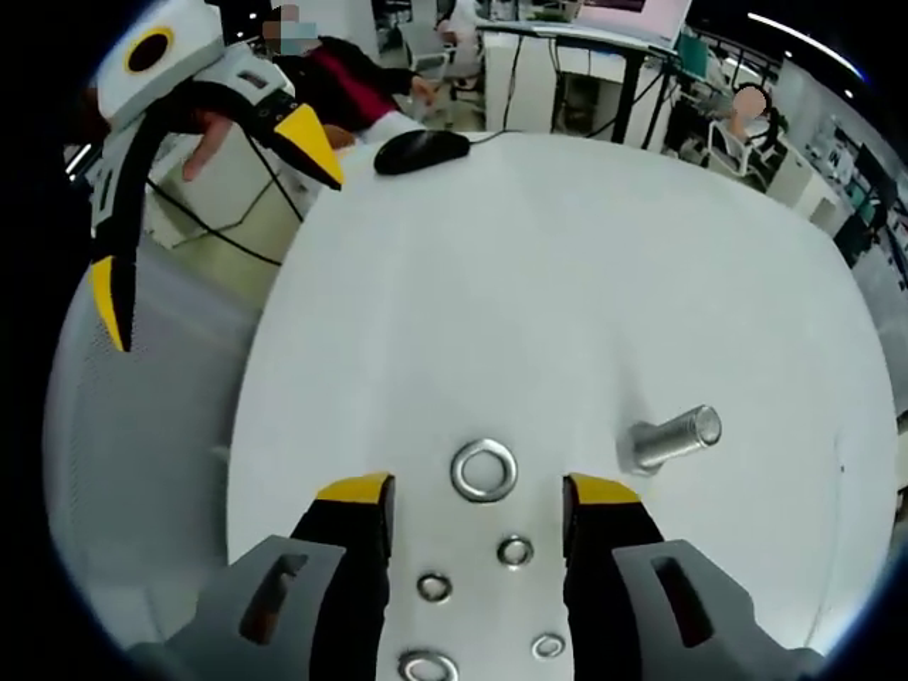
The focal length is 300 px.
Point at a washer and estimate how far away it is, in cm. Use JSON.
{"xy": [484, 446], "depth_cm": 15.7}
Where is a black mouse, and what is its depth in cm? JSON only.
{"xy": [417, 149], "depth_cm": 26.5}
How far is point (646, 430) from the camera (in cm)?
13.6
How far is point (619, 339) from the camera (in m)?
0.182
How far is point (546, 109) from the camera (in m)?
1.310
